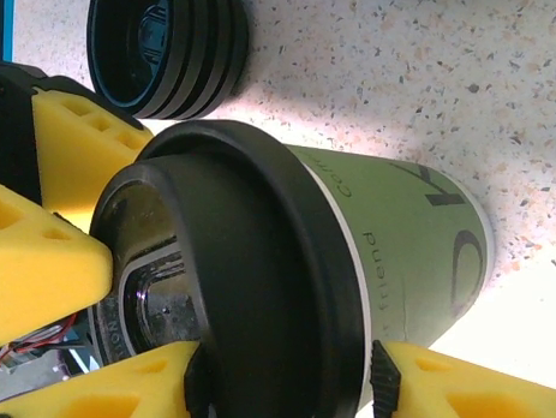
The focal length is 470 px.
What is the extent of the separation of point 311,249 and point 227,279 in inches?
0.63

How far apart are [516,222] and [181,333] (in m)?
0.12

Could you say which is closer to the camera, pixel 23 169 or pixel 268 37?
pixel 23 169

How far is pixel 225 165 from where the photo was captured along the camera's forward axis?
100 mm

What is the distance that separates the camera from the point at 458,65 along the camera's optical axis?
0.567 ft

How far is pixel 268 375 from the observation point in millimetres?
84

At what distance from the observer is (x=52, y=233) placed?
0.381 feet

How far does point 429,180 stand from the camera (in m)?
0.15

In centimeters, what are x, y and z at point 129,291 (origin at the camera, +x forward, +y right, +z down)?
(12.0, -3.8, 2.1)

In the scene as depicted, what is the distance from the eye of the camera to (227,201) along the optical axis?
91mm

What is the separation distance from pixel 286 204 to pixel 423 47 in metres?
0.12

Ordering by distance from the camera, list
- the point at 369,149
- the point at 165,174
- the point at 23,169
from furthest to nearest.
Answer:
1. the point at 369,149
2. the point at 23,169
3. the point at 165,174

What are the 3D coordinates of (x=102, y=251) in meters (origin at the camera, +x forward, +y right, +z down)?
(0.120, -0.044, 0.011)

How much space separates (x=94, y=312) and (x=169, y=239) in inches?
1.90

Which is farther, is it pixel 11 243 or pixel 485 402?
pixel 11 243

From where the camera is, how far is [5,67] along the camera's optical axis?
0.543 feet

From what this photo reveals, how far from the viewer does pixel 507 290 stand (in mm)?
168
